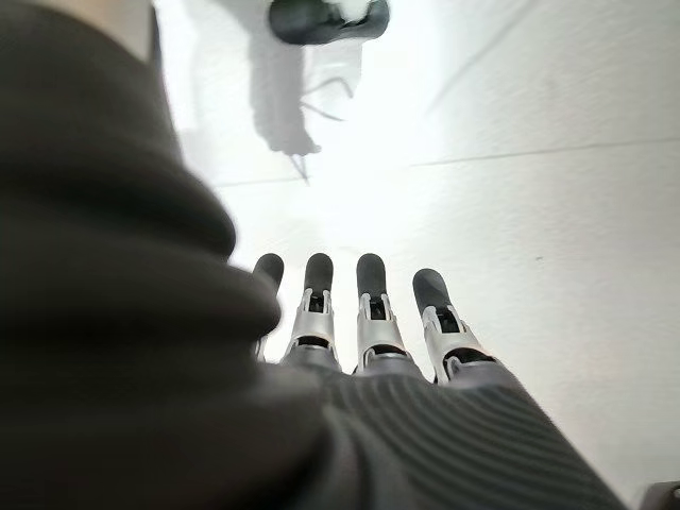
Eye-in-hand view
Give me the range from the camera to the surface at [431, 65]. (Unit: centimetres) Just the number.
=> 49.6
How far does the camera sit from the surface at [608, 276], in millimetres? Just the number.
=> 567
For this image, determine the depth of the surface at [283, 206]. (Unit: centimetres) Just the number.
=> 58.9
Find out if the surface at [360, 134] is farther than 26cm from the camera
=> yes
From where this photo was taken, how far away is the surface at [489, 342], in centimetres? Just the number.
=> 63.0
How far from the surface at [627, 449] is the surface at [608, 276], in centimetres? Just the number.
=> 44.7
